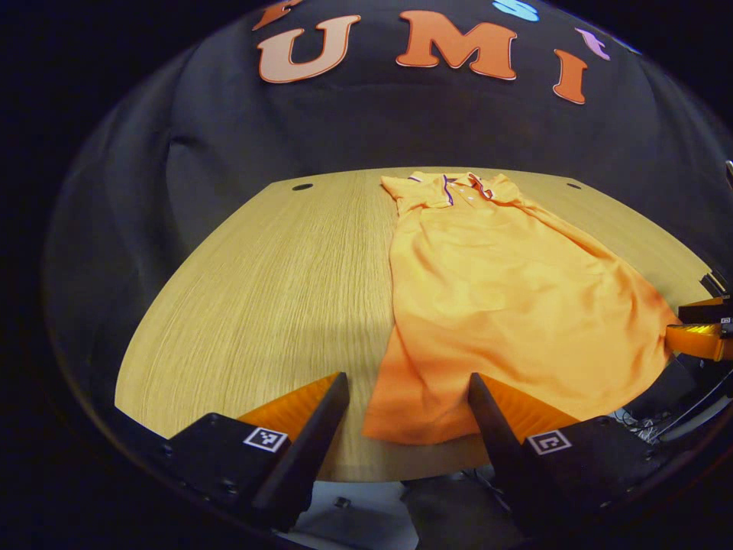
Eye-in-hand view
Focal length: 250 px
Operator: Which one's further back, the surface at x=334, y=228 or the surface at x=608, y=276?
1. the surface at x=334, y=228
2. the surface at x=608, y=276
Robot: 1
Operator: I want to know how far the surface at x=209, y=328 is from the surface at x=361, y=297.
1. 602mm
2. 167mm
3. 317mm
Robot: 2
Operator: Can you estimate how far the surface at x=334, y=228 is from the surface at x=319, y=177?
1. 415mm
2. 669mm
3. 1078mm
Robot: 1
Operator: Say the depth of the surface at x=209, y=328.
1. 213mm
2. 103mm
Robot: 1
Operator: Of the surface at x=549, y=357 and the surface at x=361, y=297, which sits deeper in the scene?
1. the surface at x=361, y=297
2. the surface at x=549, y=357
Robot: 1
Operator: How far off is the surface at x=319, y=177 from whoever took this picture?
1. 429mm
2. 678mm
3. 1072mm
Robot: 2
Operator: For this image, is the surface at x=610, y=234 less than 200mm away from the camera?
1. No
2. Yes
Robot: 1
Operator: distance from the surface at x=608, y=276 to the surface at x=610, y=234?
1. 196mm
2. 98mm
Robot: 1
